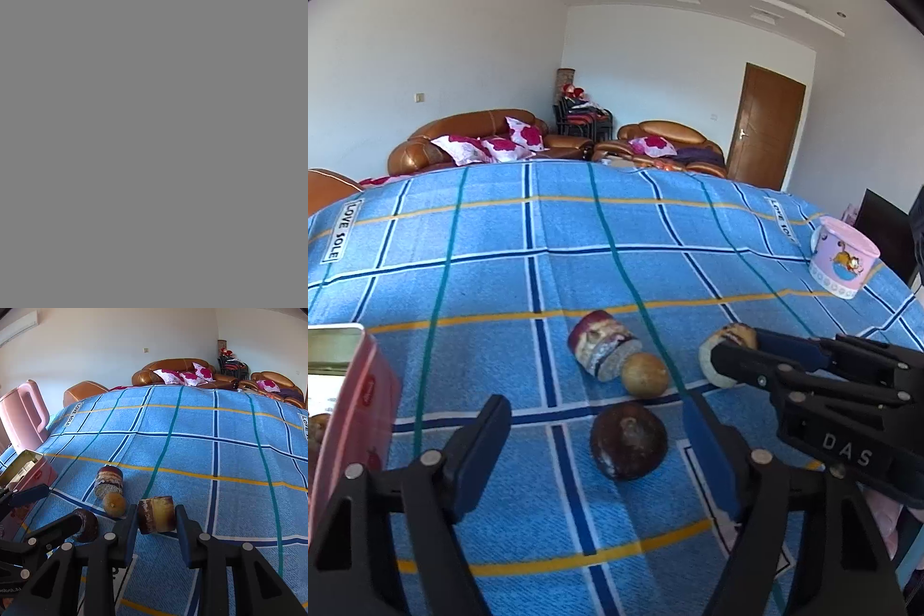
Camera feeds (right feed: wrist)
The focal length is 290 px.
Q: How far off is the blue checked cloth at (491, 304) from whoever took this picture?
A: The blue checked cloth at (491, 304) appears at a camera distance of 20.1 centimetres.
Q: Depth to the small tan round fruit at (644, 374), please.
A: The camera sees the small tan round fruit at (644, 374) at a depth of 15.1 centimetres.
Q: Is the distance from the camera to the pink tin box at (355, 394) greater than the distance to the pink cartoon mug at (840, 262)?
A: No
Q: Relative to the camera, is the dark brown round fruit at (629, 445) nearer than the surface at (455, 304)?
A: Yes
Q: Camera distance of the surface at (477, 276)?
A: The camera is separated from the surface at (477, 276) by 22.3 centimetres.
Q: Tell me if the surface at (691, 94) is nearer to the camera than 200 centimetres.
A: No
